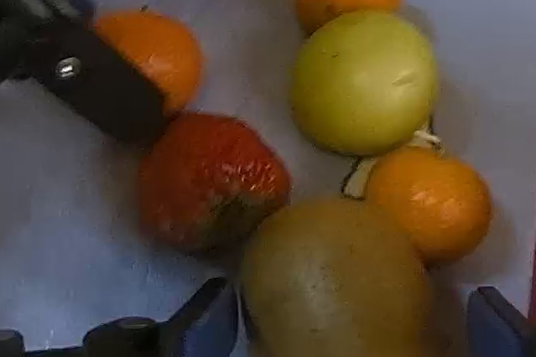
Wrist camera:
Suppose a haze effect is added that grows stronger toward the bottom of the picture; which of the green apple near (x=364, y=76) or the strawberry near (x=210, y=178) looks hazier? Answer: the strawberry
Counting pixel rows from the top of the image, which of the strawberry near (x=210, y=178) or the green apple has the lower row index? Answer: the green apple
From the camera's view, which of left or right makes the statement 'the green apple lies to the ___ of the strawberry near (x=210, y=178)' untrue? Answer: left
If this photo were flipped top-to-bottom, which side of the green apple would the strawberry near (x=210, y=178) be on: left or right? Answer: left
